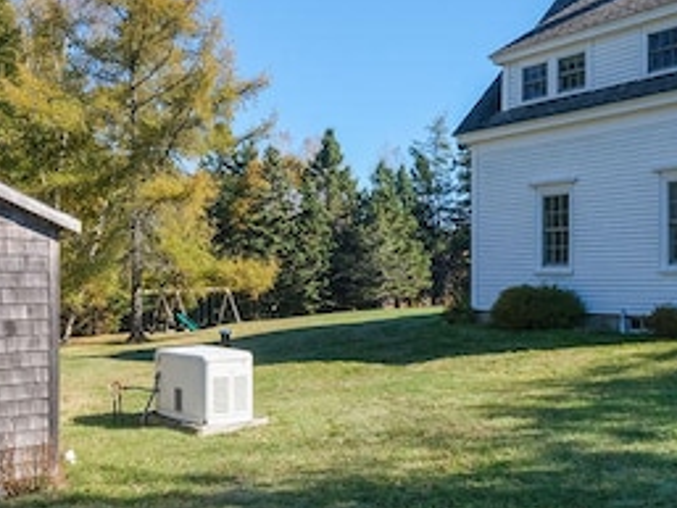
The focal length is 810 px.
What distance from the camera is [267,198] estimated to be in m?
43.0

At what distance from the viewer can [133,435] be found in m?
9.93

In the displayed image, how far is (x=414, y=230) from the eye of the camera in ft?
157

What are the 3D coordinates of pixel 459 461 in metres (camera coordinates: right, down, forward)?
(1.16, 1.96, 7.91)

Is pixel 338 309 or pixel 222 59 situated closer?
pixel 222 59

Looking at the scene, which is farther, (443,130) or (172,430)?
(443,130)

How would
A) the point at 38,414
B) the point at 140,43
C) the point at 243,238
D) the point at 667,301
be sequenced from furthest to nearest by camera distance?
1. the point at 243,238
2. the point at 140,43
3. the point at 667,301
4. the point at 38,414

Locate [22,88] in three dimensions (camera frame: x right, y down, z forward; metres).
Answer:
(-9.02, -4.78, 22.99)

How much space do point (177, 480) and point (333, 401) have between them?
4.06m

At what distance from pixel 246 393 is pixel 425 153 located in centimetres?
4664

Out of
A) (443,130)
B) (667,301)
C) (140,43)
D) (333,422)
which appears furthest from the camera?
(443,130)

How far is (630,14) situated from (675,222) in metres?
4.50

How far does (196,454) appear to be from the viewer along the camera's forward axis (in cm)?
885

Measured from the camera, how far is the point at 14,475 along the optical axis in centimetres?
785

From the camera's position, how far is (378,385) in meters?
12.8

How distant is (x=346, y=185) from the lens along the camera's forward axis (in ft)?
158

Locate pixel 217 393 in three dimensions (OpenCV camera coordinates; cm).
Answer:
(-146, 166, 998)

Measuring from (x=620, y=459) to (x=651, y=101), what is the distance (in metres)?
10.2

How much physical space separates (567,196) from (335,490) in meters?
12.3

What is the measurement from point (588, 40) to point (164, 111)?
12.6m

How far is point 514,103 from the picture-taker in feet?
63.5

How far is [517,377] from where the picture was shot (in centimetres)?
1261

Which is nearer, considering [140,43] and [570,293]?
[570,293]
